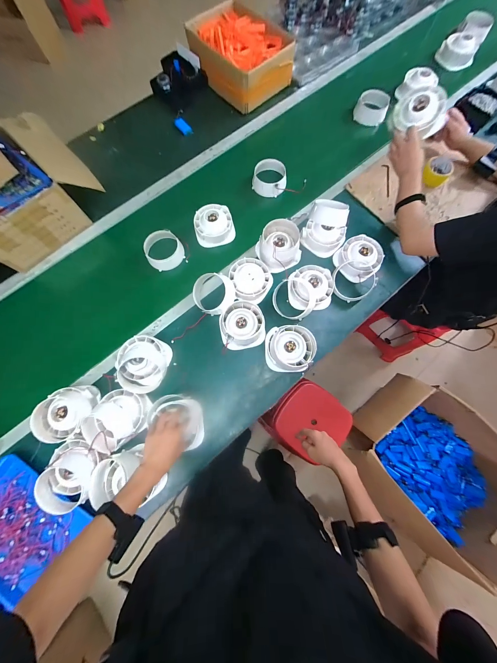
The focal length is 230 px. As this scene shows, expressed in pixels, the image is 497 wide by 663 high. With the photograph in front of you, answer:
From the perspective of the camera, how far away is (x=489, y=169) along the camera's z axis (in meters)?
0.808

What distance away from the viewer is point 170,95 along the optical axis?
0.918m

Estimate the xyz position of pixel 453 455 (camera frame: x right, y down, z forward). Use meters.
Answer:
(0.958, 0.579, 1.086)

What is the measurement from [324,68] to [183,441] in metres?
1.513

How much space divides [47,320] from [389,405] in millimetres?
1431

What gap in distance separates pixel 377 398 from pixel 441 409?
373 millimetres

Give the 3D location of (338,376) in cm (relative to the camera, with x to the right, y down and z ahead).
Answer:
(54.0, 26.9, 139.8)

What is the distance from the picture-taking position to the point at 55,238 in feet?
2.485

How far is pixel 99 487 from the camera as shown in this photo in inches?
22.89

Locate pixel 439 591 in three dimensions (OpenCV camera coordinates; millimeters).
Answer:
(892, 1210, 1085)

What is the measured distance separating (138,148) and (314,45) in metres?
0.878

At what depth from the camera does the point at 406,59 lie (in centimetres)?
103.8

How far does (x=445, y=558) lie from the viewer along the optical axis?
0.862 m

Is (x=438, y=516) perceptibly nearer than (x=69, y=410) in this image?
No

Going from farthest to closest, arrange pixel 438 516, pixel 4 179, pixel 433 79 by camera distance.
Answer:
pixel 438 516
pixel 433 79
pixel 4 179

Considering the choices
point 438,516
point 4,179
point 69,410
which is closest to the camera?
point 69,410

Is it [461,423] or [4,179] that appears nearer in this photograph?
[4,179]

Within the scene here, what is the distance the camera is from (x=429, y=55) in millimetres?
1056

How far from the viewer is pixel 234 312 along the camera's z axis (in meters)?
0.699

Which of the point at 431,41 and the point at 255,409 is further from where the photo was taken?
the point at 431,41

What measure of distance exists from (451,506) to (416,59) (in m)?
2.027

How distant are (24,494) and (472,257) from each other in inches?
59.86

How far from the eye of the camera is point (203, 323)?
28.91 inches
